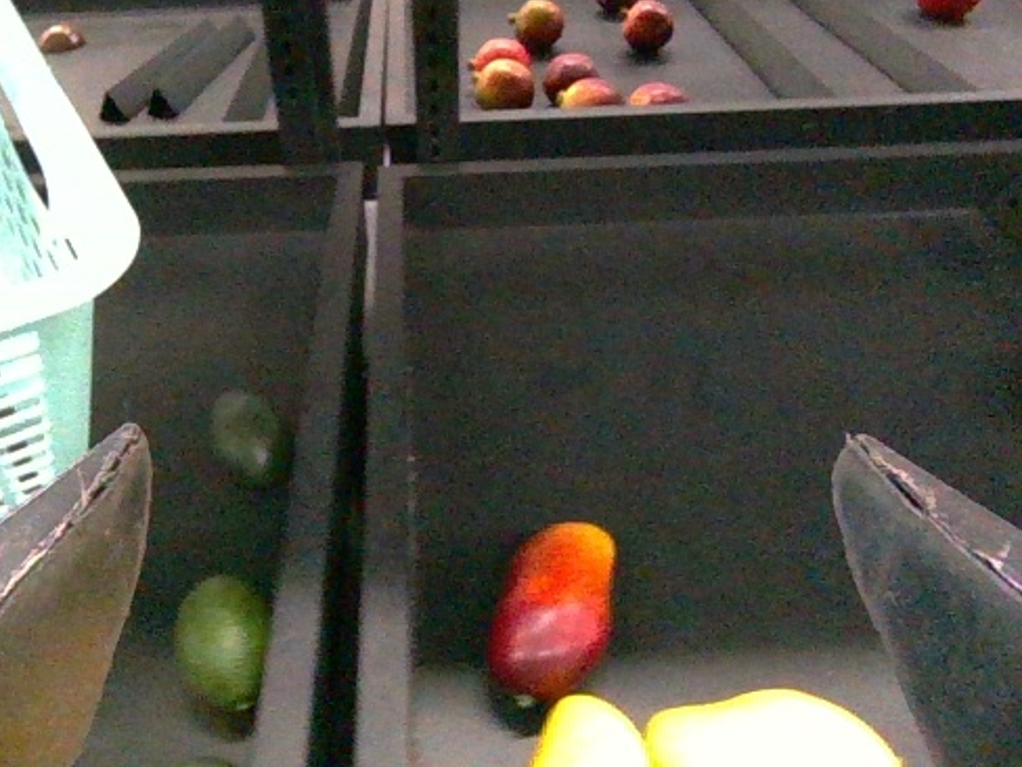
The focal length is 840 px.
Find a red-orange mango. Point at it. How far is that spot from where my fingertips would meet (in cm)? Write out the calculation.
Where the fingertips would meet: at (489, 461), depth: about 10.0 cm
Red-orange mango: at (551, 608), depth: about 48.3 cm
Forward = object depth - fingertip depth = 48.3 - 10.0 = 38.3 cm
Right of the fingertips: about 6.6 cm
Down from the fingertips: about 17.2 cm
Distance = sqrt(forward^2 + right^2 + down^2) = sqrt(38.3^2 + 6.6^2 + 17.2^2) = 42.5 cm
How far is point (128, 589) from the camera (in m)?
0.092
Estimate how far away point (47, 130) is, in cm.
33.3
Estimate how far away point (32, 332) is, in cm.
30.0
